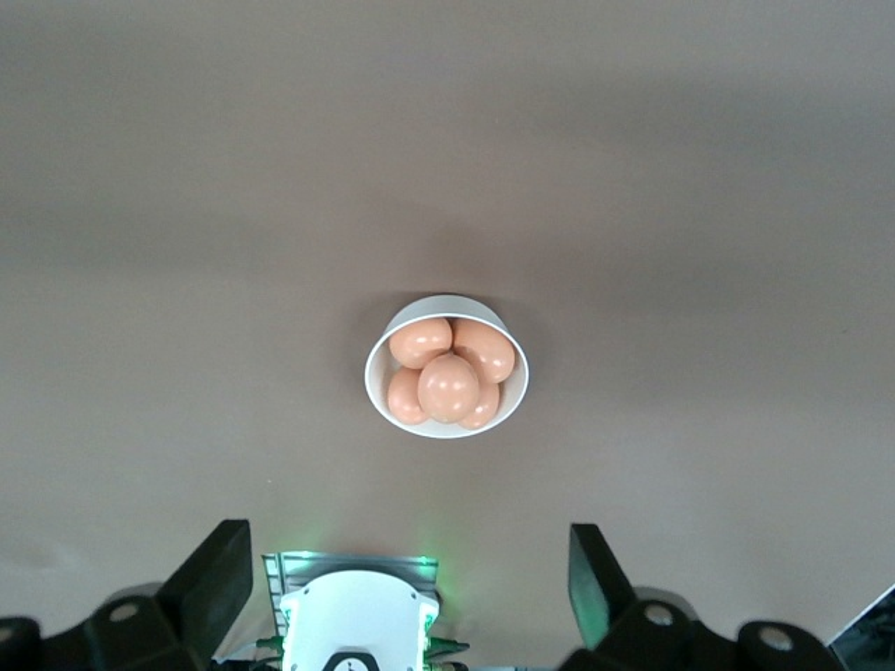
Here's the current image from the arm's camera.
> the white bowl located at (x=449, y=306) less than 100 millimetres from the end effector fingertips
No
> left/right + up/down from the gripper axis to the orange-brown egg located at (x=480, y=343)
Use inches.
Right: 1.3 inches, up: 1.2 inches
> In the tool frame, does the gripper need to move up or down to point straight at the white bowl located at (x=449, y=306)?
Up
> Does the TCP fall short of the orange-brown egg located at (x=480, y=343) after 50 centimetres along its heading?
No
